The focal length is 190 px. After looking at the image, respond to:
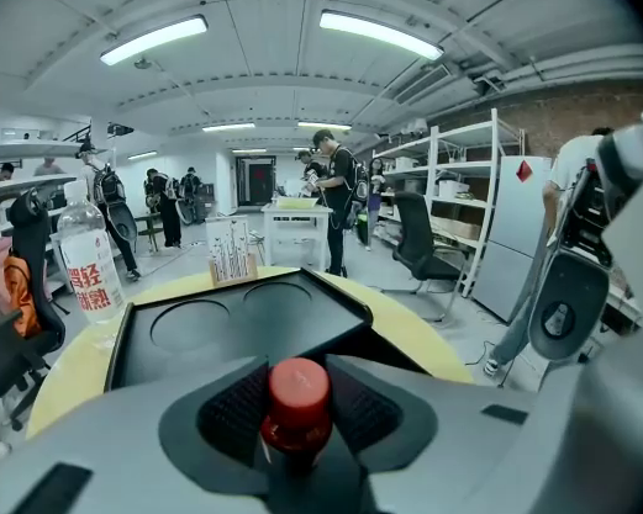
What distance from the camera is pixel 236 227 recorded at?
1.237 feet

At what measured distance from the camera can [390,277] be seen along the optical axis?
2.246 metres

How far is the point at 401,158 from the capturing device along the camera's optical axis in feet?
9.923

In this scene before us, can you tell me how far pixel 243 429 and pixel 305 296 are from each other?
17.5 cm

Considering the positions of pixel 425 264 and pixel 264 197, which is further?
pixel 264 197

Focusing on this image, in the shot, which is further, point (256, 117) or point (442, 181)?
point (256, 117)

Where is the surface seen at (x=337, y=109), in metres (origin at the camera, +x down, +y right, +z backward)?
(-3.328, 0.435, -3.619)

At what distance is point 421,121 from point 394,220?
176.3cm

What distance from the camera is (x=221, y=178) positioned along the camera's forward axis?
444.8 cm

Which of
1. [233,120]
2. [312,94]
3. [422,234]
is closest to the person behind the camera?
[422,234]

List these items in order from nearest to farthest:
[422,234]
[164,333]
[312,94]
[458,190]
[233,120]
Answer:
[164,333]
[422,234]
[458,190]
[312,94]
[233,120]

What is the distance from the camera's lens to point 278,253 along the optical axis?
280.9cm

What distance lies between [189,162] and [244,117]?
6.513 ft

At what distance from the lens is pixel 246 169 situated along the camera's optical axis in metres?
4.603

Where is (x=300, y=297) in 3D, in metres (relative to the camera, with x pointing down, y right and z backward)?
(0.051, -0.026, -0.229)

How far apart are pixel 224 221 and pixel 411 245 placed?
1.482 metres

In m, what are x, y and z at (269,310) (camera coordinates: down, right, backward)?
(0.060, -0.058, -0.198)

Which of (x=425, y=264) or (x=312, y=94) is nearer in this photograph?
(x=425, y=264)

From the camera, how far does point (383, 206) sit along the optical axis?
3.902 metres

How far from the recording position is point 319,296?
0.765 feet

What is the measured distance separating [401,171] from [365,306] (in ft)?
11.632

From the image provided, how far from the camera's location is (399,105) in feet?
9.218

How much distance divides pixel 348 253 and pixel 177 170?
515.7 centimetres
